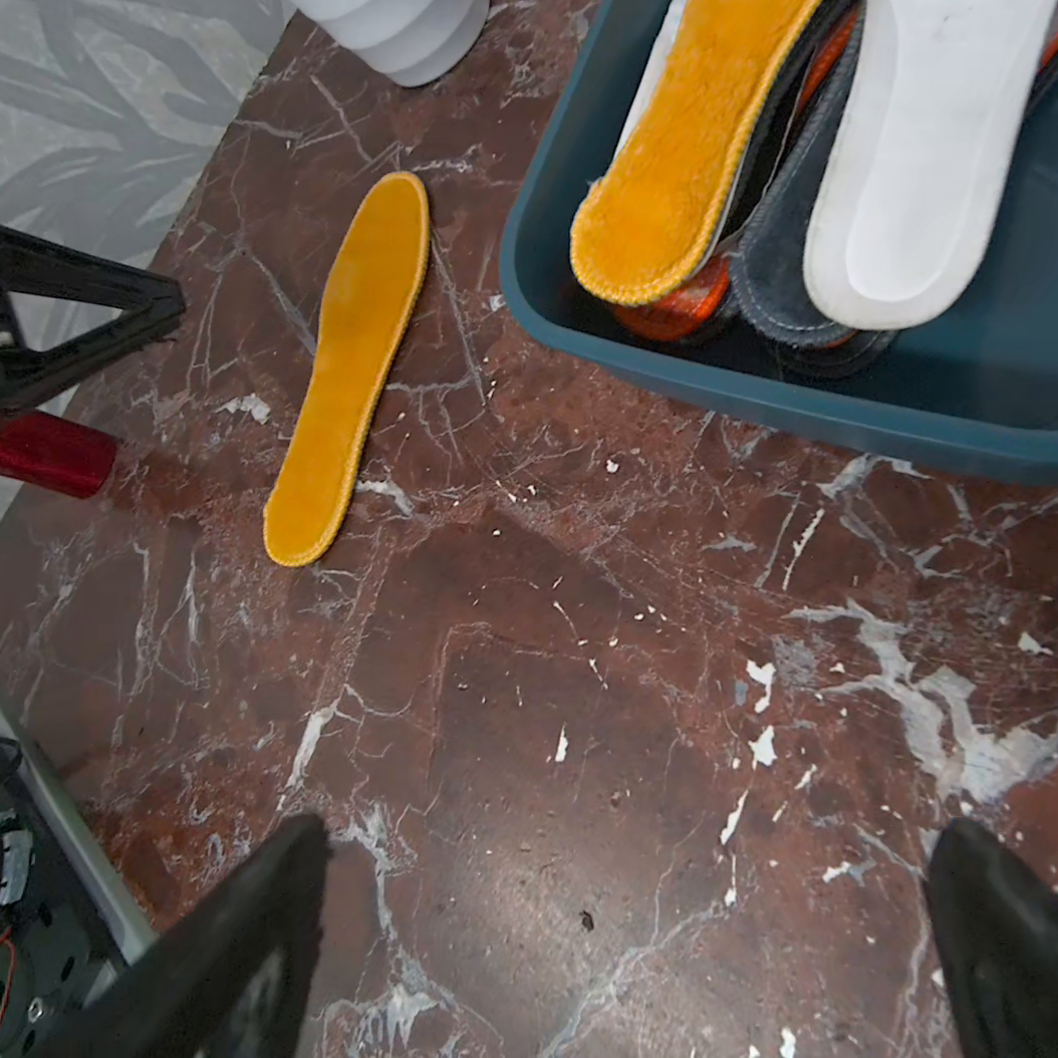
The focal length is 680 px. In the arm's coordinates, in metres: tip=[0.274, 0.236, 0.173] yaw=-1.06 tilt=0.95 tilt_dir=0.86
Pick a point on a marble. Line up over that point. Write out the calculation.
Marble: at (662, 653)
Going straight down, the gripper lands at: (829, 805)
Error right in the image ≈ -0.059 m
Error up in the image ≈ 0.050 m
Image right, in the arm's axes = (cos(yaw), sin(yaw)) = (cos(-1.06), sin(-1.06)) = (0.489, -0.872)
Image up, in the arm's axes = (-sin(yaw), cos(yaw)) = (0.872, 0.489)
Move = error right · image right + error up · image up = -0.059 · (0.489, -0.872) + 0.050 · (0.872, 0.489) = (0.015, 0.076) m
New position = tip + move = (0.274, 0.236) + (0.015, 0.076) = (0.289, 0.312) m
Length of the move = √(0.015² + 0.076²) = 0.077 m
Lined up already (within 0.02 m)? 0.077 ≥ 0.02, so no
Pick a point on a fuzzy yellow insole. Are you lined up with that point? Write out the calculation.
Fuzzy yellow insole: at (374, 282)
Going straight down, the gripper lands at: (829, 805)
Error right in the image ≈ -0.238 m
Error up in the image ≈ 0.264 m
Image right, in the arm's axes = (cos(yaw), sin(yaw)) = (cos(-1.06), sin(-1.06)) = (0.489, -0.872)
Image up, in the arm's axes = (-sin(yaw), cos(yaw)) = (0.872, 0.489)
Move = error right · image right + error up · image up = -0.238 · (0.489, -0.872) + 0.264 · (0.872, 0.489) = (0.114, 0.337) m
New position = tip + move = (0.274, 0.236) + (0.114, 0.337) = (0.388, 0.573) m
Length of the move = √(0.114² + 0.337²) = 0.356 m
Lined up (within 0.02 m)? 0.356 ≥ 0.02, so no
